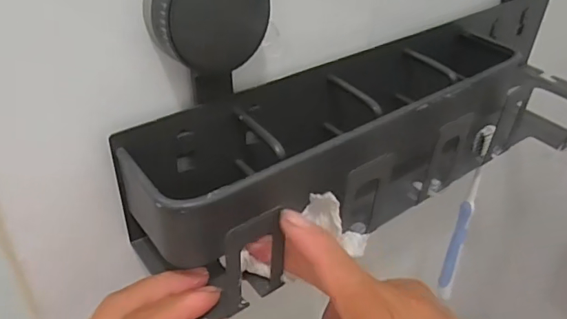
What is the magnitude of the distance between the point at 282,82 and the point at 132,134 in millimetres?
98

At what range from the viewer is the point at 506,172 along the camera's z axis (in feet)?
2.10

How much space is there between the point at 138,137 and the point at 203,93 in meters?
0.04

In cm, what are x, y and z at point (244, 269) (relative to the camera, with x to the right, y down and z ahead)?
(-2.1, 6.1, 26.9)

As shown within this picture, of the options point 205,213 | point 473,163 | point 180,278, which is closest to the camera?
point 205,213

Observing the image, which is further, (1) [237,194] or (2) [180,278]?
(2) [180,278]

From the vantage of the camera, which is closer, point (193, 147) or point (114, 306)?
point (114, 306)

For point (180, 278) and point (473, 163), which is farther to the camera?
point (473, 163)

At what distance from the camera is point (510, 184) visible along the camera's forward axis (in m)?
0.66

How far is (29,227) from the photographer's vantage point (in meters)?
0.24

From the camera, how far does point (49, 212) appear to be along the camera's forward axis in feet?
0.81

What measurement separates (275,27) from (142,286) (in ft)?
0.54

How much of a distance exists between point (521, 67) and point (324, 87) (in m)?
0.29

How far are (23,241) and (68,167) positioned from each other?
4.5 centimetres

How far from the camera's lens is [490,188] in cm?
65.7

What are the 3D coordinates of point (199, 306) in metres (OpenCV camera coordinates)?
(-0.042, 0.074, 0.245)

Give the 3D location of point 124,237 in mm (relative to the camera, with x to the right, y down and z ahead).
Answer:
(-92, 45, 279)

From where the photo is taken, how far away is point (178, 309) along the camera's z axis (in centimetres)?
23.5

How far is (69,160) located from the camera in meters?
0.24

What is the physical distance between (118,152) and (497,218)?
23.66 inches

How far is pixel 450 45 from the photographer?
401mm

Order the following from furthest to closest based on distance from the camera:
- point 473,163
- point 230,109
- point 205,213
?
1. point 473,163
2. point 230,109
3. point 205,213

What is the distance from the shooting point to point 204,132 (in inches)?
10.90
